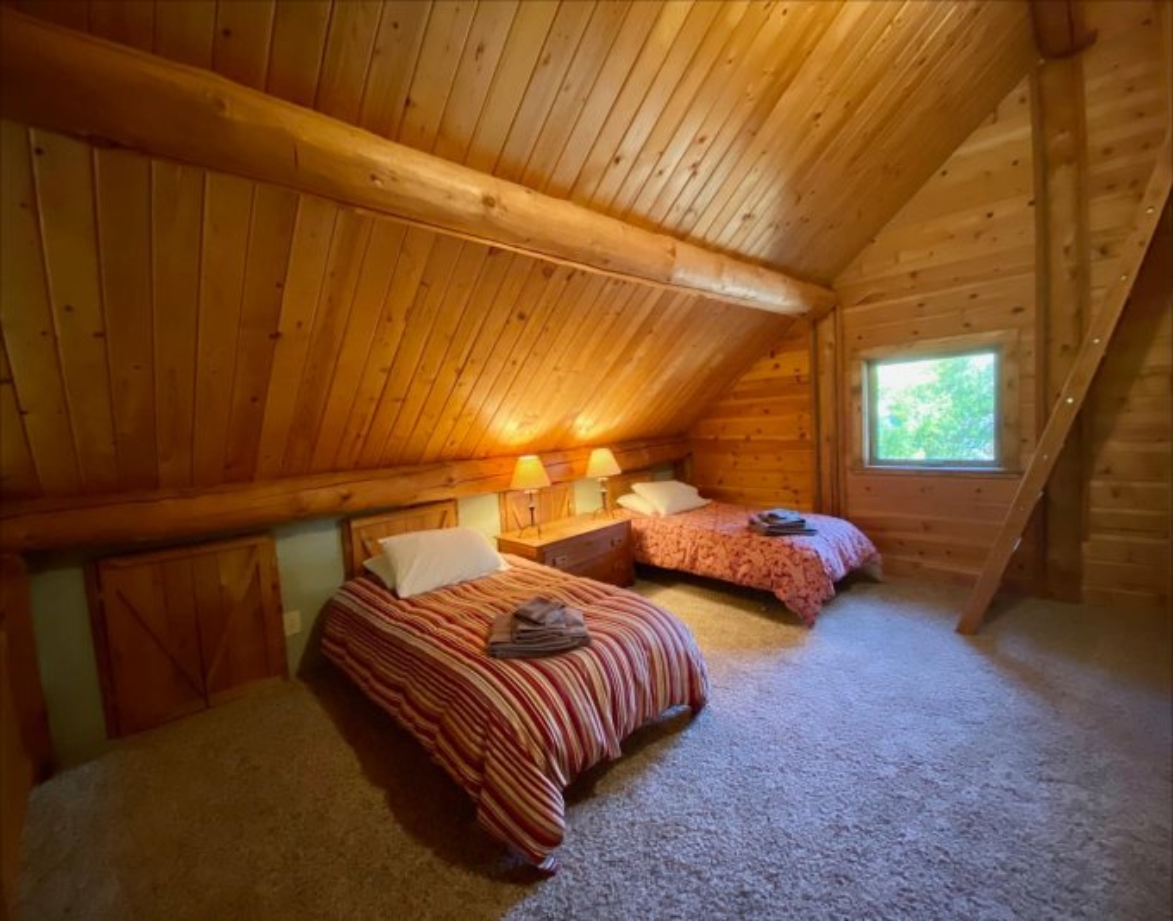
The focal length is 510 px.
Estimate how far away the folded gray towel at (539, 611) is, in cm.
202.5
